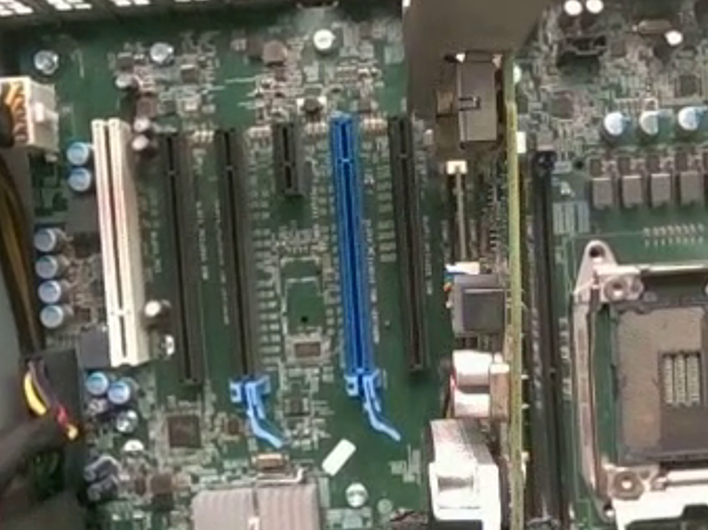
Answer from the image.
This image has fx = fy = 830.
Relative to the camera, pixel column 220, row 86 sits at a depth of 30.3 cm.
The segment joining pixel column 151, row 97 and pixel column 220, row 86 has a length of 2.5 cm.
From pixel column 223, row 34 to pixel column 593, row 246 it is 15.3 cm.
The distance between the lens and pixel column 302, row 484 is 29.9 cm.
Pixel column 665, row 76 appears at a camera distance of 28.9 cm.
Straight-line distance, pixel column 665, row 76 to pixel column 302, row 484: 19.6 cm.
